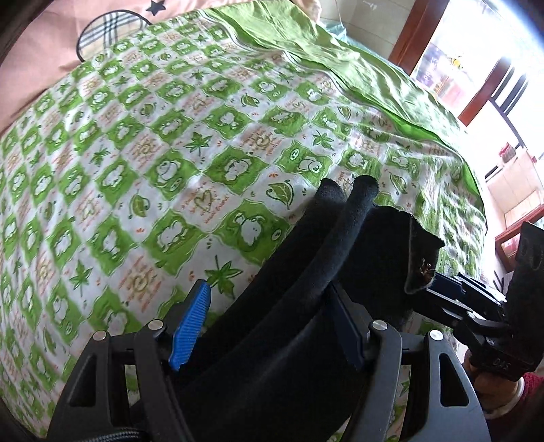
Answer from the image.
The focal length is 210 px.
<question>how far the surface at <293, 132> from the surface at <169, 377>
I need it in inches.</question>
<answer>~8.4 in</answer>
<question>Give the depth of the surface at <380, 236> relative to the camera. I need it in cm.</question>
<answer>~13.9 cm</answer>
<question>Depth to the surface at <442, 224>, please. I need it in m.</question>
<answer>~0.165 m</answer>
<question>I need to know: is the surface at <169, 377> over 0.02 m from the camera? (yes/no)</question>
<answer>yes</answer>
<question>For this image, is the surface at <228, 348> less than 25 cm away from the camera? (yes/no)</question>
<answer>yes</answer>
